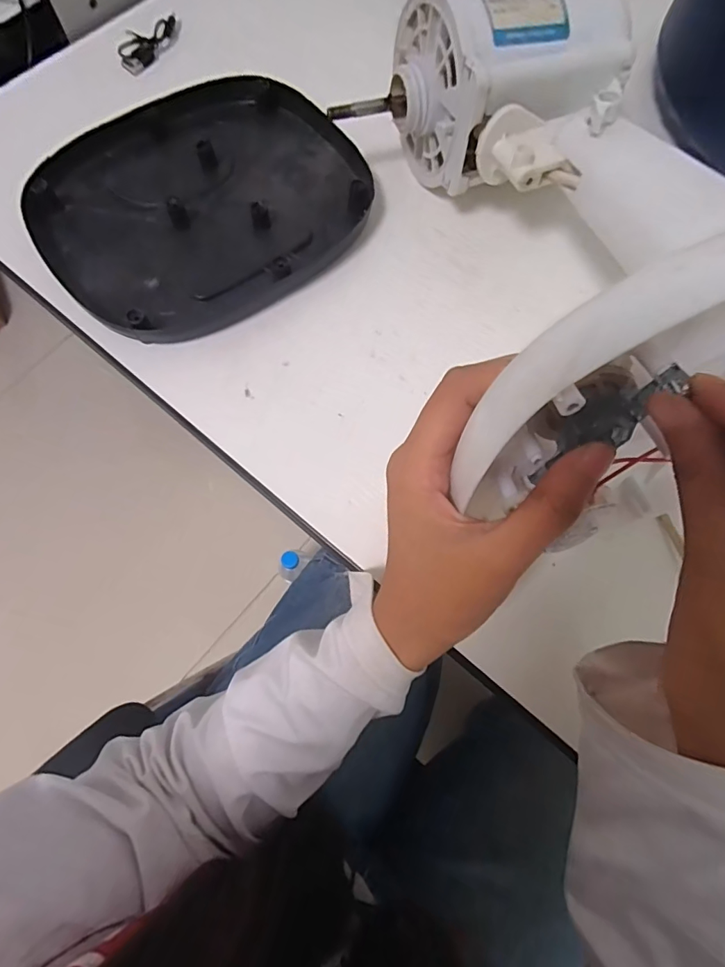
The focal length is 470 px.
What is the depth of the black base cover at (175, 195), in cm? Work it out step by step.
Edge pixels: (61, 284), (343, 133)
True span ≈ 23.0 cm
Span in the image = √((343 − 61)² + (284 − 133)²) = 320 px
Depth = focal length × true span ÷ span in the image = 470 × 23.0 ÷ 320 = 33.8 cm
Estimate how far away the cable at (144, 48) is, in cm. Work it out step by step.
Edge pixels: (173, 14), (122, 66)
True span ≈ 6.2 cm
Span in the image = √((173 − 122)² + (66 − 14)²) = 73 px
Depth = focal length × true span ÷ span in the image = 470 × 6.2 ÷ 73 = 39.9 cm
